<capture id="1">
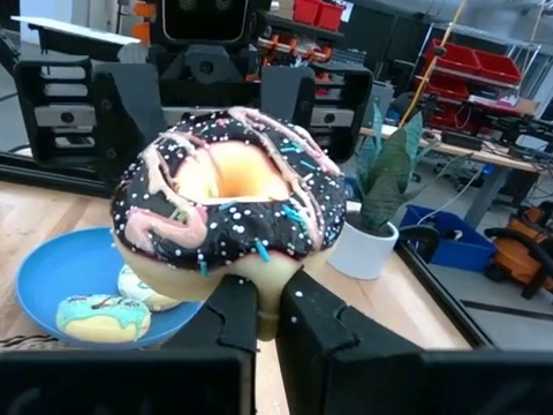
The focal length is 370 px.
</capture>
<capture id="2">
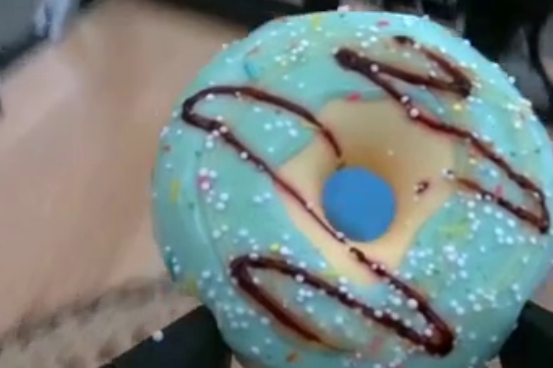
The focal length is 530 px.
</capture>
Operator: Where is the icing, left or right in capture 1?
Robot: Left
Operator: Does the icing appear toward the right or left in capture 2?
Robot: Right
